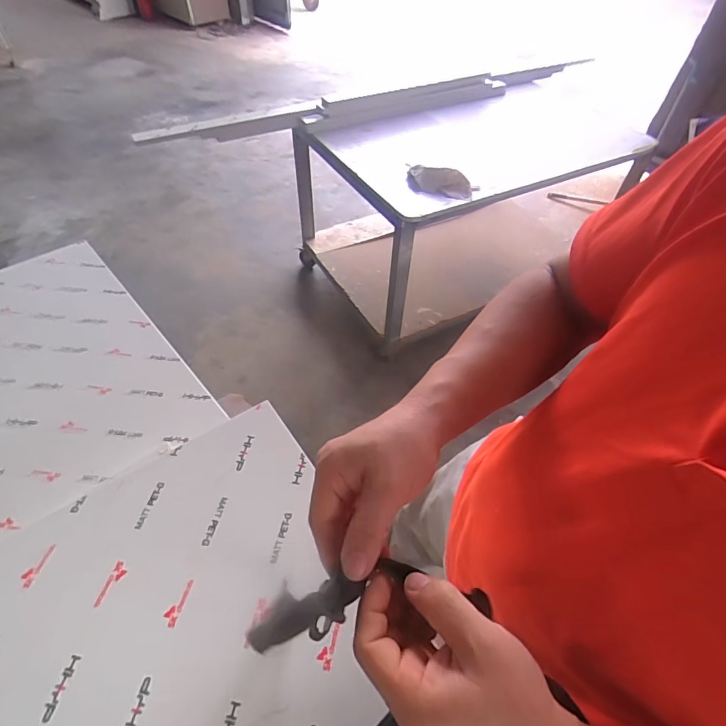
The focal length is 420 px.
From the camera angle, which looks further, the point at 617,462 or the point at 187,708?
the point at 187,708

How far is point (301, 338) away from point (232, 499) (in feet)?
4.972

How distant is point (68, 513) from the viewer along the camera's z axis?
19.39 inches

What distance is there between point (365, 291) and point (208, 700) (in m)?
1.707

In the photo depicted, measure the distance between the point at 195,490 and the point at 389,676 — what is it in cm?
34.5

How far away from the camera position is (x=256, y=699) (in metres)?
0.397

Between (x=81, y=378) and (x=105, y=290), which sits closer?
(x=81, y=378)

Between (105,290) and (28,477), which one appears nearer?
(28,477)

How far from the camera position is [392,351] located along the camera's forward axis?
1770 millimetres

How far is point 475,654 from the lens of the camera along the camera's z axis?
24.3 cm

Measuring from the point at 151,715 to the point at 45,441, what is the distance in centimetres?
49.1

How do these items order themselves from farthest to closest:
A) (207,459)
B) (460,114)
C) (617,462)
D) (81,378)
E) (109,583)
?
(460,114), (81,378), (207,459), (109,583), (617,462)

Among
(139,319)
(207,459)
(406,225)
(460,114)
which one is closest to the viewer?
(207,459)

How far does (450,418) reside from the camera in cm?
33.1

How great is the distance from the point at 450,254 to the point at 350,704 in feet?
6.357

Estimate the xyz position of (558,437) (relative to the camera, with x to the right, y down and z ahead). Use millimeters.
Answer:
(158, 60, 343)

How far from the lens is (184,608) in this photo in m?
0.438

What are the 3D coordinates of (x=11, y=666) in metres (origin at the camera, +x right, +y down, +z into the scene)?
(-0.332, 0.287, 0.402)

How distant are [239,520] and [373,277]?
5.541 ft

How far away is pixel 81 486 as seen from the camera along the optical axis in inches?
25.56

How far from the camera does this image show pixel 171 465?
0.534 metres

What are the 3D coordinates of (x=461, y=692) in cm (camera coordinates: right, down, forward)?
(5.5, 18.3, 23.6)

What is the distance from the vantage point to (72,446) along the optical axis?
69.1cm
